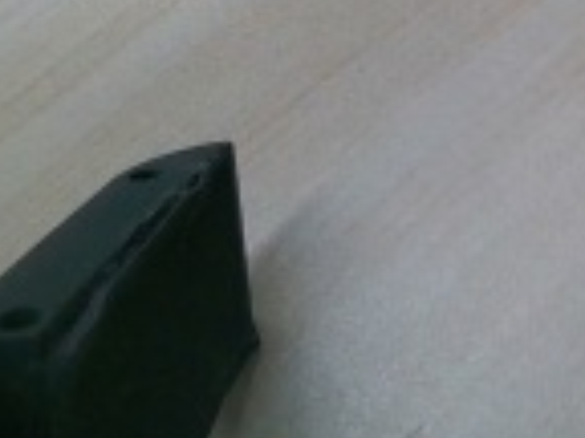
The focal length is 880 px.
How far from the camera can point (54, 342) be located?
0.069 m

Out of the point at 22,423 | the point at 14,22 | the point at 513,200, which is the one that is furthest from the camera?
the point at 14,22

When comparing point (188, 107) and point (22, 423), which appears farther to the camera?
point (188, 107)

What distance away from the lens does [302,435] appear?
10.6 centimetres

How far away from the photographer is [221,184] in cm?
9.1

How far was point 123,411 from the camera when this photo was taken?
2.94 inches

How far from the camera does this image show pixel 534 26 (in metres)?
0.121

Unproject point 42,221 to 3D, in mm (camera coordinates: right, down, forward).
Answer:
(-31, 0, 125)

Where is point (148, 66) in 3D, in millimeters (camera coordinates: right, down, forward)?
(-20, -22, 131)

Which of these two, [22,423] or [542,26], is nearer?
[22,423]

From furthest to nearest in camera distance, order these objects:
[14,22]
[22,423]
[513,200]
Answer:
[14,22], [513,200], [22,423]

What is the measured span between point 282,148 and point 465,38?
3.0 centimetres

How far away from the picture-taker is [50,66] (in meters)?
0.134

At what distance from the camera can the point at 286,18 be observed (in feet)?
0.427

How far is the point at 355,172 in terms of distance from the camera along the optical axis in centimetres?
11.8

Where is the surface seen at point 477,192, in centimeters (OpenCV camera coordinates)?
(2.4, -0.3, 11.3)

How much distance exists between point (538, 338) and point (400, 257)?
20 mm

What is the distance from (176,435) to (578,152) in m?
0.061

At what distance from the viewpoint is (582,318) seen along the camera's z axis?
0.103 m

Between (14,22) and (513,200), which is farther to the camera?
(14,22)

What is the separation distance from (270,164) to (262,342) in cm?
2.4

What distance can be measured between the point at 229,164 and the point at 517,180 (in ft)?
0.132
